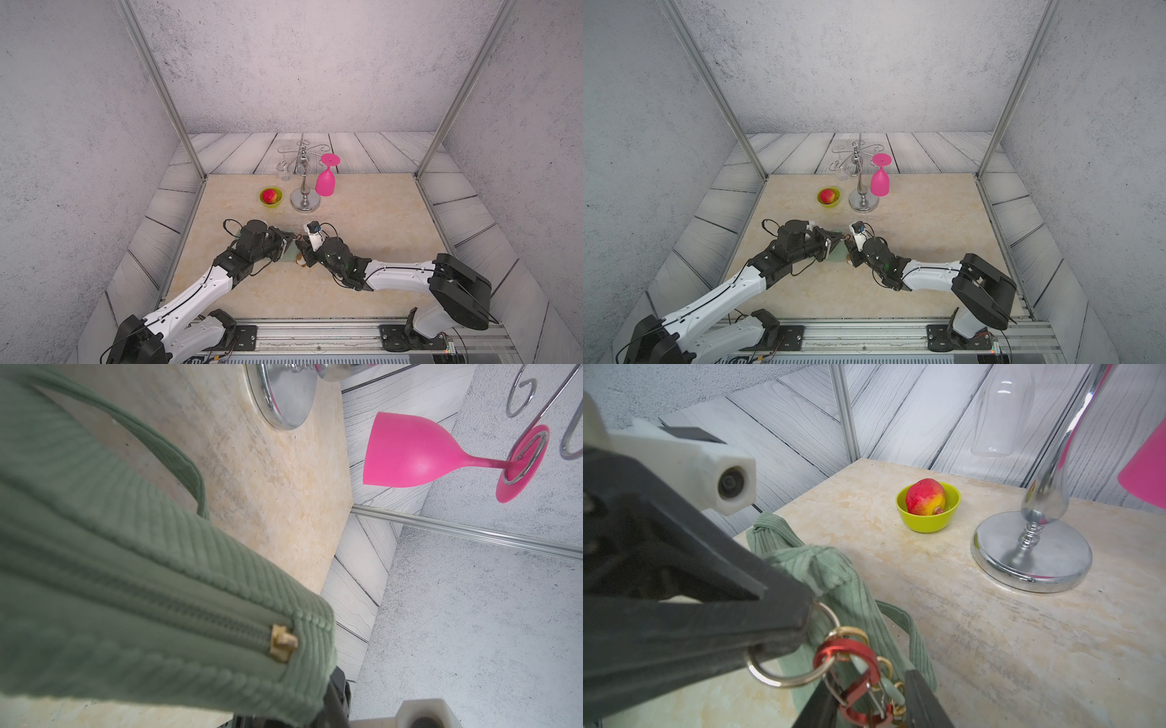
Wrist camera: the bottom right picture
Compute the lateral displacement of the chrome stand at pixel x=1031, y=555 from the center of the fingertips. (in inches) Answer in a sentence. The sideways correction needed to align the end effector with the chrome stand at pixel x=1031, y=555 is 8.3 in right.
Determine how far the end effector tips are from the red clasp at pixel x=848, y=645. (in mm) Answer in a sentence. The Euclidean distance from the gripper fingertips to the red clasp at pixel x=848, y=645 is 31 mm.
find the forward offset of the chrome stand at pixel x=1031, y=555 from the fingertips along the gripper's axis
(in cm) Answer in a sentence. The forward offset of the chrome stand at pixel x=1031, y=555 from the gripper's fingertips along the gripper's axis is 18.3 cm.
